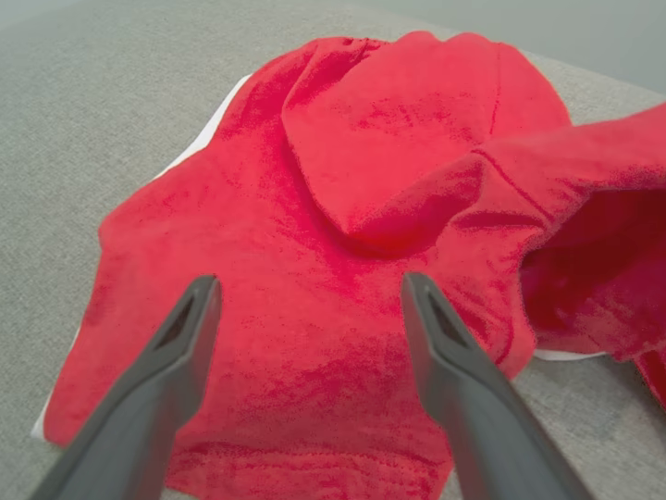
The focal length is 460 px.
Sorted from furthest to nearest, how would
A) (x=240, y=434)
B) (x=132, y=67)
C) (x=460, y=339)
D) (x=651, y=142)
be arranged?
(x=132, y=67)
(x=240, y=434)
(x=651, y=142)
(x=460, y=339)

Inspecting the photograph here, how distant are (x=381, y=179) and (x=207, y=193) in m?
0.081

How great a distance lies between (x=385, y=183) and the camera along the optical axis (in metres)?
0.192

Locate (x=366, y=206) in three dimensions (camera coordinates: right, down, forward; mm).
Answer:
(13, -17, 184)

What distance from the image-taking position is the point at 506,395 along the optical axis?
77 mm

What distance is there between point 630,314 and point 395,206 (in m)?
0.076

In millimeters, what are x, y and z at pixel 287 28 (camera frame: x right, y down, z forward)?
(-39, -188, 386)

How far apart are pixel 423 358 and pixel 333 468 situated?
81mm

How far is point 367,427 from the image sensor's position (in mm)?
138

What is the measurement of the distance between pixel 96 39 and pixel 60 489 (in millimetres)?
429

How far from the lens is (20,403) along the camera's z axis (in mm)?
182

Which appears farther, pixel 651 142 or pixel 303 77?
pixel 303 77

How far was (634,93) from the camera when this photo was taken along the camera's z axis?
0.331m

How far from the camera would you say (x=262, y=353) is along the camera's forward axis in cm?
13.4

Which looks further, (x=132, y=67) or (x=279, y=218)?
(x=132, y=67)

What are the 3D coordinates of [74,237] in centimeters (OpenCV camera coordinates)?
(-13.6, -0.6, 23.1)

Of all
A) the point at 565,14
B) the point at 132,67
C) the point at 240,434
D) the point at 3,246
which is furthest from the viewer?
the point at 565,14

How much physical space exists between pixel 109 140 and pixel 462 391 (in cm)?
27.6

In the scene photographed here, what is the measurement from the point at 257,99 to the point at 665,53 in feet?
1.993

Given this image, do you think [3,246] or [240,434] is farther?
[3,246]

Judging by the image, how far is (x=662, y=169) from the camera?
0.345 ft

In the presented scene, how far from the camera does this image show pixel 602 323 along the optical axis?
146 mm

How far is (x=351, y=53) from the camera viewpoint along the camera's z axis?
251 mm
